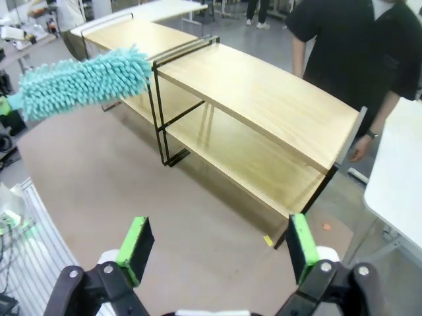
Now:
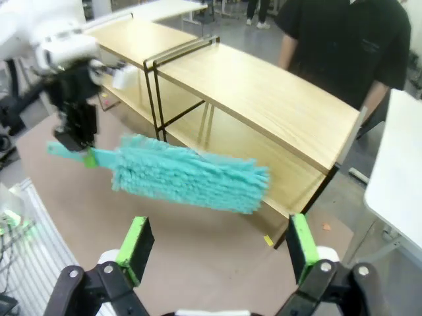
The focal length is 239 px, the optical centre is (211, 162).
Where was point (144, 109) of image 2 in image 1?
[144, 109]
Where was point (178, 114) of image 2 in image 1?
[178, 115]
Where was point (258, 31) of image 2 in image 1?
[258, 31]
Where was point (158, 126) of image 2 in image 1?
[158, 126]
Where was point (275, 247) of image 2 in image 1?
[275, 248]
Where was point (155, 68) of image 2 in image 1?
[155, 68]
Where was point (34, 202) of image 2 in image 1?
[34, 202]
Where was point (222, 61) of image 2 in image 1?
[222, 61]
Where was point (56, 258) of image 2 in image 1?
[56, 258]
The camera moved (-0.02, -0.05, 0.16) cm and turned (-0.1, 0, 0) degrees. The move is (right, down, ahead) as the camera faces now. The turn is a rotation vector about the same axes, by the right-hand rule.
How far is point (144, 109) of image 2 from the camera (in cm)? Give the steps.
In image 1: (144, 109)
Lens distortion: small
With the camera's turn undone = (144, 109) rotated by (0.1, 0, 0) degrees = (144, 109)
Shift in x = 144 - 144 = 0 px, too small to triangulate
Depth ≈ 66.6 cm
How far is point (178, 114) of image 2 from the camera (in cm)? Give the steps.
In image 1: (178, 115)
Lens distortion: small
With the camera's turn undone = (178, 115) rotated by (0.1, 0, 0) degrees = (178, 115)
Shift in y = 115 - 114 = 1 px, too small to triangulate
Depth ≈ 65.5 cm
